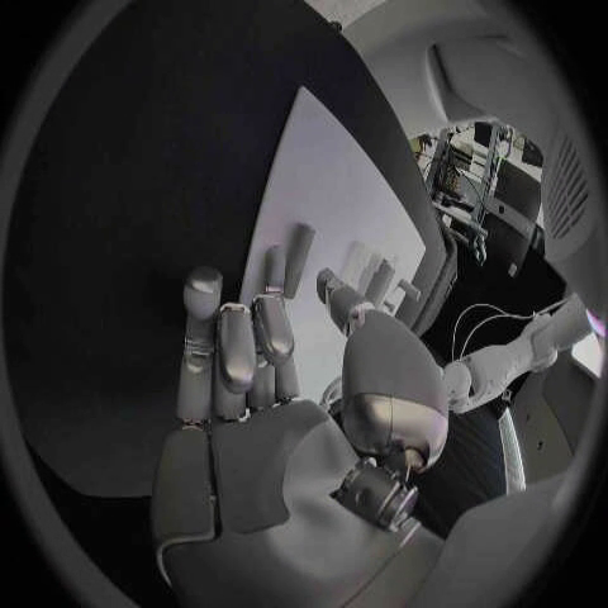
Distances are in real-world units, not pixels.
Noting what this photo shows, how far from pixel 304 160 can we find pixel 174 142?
0.086 metres

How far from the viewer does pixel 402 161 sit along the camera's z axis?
0.157m

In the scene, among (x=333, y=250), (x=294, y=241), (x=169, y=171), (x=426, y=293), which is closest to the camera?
(x=169, y=171)

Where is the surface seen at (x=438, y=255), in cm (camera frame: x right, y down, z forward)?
(45.9, -12.5, 44.1)

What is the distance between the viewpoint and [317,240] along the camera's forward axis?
14.5 centimetres

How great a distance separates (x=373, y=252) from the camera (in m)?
0.190

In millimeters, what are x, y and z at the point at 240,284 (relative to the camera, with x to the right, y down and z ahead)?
(-47, -12, 130)

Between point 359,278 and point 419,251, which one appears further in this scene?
point 419,251

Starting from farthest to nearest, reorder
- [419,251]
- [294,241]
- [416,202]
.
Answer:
[419,251] → [416,202] → [294,241]

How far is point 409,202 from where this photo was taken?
200 millimetres

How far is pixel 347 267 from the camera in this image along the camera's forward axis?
0.182 meters

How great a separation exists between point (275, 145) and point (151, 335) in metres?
0.147

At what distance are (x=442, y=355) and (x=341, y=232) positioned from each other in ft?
12.129

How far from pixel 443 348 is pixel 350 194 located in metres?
3.697

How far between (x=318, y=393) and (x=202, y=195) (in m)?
0.316

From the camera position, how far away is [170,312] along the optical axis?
0.107 meters

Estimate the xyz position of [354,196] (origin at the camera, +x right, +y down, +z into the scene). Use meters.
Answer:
(0.052, -0.080, 0.144)

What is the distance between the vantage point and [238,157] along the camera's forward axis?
0.089 meters

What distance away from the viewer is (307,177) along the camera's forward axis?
114 mm

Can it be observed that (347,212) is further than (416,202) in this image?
No

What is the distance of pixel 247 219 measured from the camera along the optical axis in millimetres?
111

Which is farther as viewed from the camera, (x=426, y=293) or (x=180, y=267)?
(x=426, y=293)
